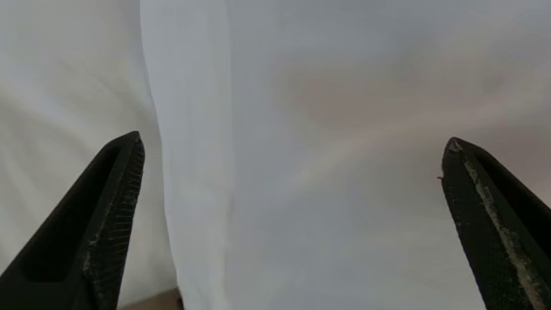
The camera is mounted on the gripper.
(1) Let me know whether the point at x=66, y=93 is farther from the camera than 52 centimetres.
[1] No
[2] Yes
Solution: 1
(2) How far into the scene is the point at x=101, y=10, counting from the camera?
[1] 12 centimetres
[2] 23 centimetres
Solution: 2
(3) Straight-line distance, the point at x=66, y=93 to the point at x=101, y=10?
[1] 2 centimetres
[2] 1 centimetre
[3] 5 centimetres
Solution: 3
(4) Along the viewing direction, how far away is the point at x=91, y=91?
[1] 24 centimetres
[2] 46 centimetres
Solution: 1
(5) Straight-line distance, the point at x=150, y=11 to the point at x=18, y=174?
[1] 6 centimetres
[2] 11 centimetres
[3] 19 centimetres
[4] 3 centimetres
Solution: 2
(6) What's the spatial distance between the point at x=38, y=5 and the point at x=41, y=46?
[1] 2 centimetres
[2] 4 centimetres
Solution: 1
